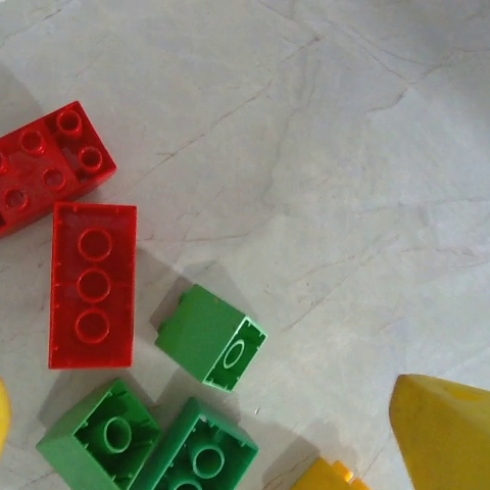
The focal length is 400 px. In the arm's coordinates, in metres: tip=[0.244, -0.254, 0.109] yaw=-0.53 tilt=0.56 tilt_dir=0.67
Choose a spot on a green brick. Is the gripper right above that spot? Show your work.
Green brick: pixel (208, 336)
Where the gripper would land: (156, 342)
Error right in the picture ~ 0.019 m
Error up in the picture ~ 0.004 m
Picture right, in the arm's axes = (cos(yaw), sin(yaw)) = (cos(-0.53), sin(-0.53)) = (0.863, -0.506)
Picture up, in the arm's axes = (-sin(yaw), cos(yaw)) = (0.506, 0.863)
Move = error right * picture right + error up * picture up = 0.019 * (0.863, -0.506) + 0.004 * (0.506, 0.863) = (0.018, -0.006) m
Goal = tip + move = (0.244, -0.254) + (0.018, -0.006) = (0.262, -0.260) m
Distance to move = sqrt(0.018**2 + (-0.006)**2) = 0.019 m
Lined up (within 0.02 m)? 0.019 < 0.02, so yes
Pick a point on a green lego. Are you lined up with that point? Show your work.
Green lego: pixel (204, 453)
Where the gripper would land: (156, 342)
Error right in the picture ~ 0.021 m
Error up in the picture ~ -0.047 m
Picture right, in the arm's axes = (cos(yaw), sin(yaw)) = (cos(-0.53), sin(-0.53)) = (0.863, -0.506)
Picture up, in the arm's axes = (-sin(yaw), cos(yaw)) = (0.506, 0.863)
Move = error right * picture right + error up * picture up = 0.021 * (0.863, -0.506) + (-0.047) * (0.506, 0.863) = (-0.006, -0.051) m
Goal = tip + move = (0.244, -0.254) + (-0.006, -0.051) = (0.238, -0.305) m
Distance to move = sqrt((-0.006)**2 + (-0.051)**2) = 0.051 m
Lined up (within 0.02 m)? 0.051 >= 0.02, so no
